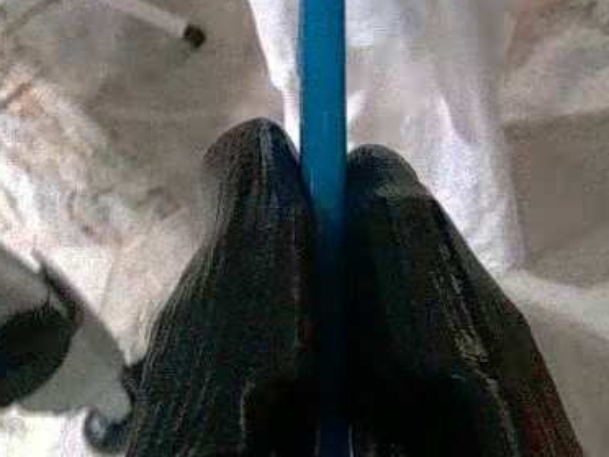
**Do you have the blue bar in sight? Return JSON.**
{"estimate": true}

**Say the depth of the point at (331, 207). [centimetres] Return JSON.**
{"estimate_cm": 8.0}

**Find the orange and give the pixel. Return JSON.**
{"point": null}

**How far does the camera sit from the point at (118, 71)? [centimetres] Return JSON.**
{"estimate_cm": 96.8}

